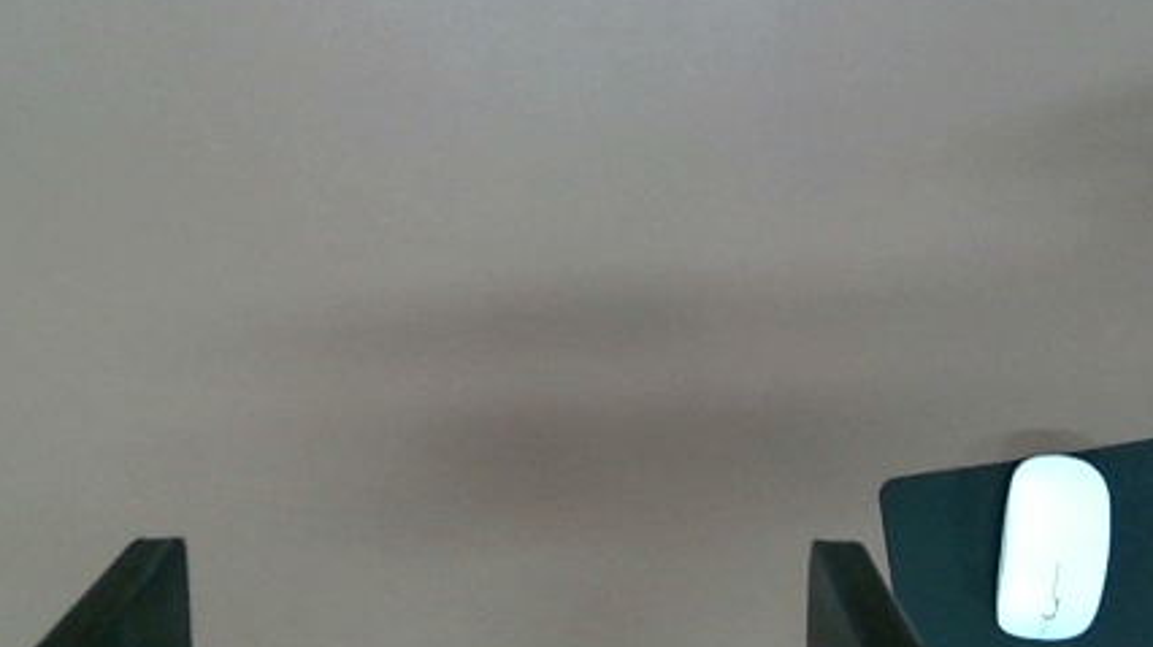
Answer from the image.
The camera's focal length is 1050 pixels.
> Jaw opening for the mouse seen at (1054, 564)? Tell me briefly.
Around 6 centimetres across.
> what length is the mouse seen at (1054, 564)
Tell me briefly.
I'd put the mouse seen at (1054, 564) at 11 centimetres.
